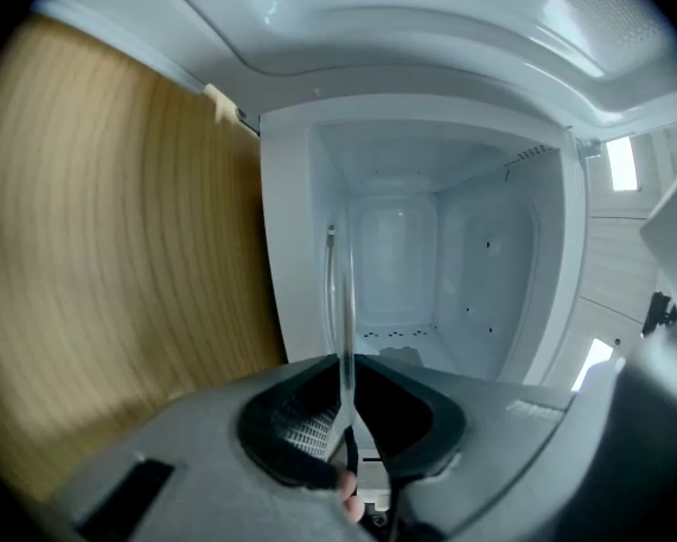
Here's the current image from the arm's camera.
Is the point at [255, 405] nearer than 1.8 centimetres to the camera or not?
Answer: no
If I drew a straight line from the point at [423, 257] to the point at [387, 243], how long would it be? Report lengths in centimeters. Number only.
Answer: 8.1
Where along the depth axis is the point at [298, 407], counting from the camera? Report lengths in centimeters. Number only.
Answer: 5.2
For the log: distance between the point at [298, 407] and the point at [388, 266]? Report lengths in centimeters. Number only.
Answer: 32.4
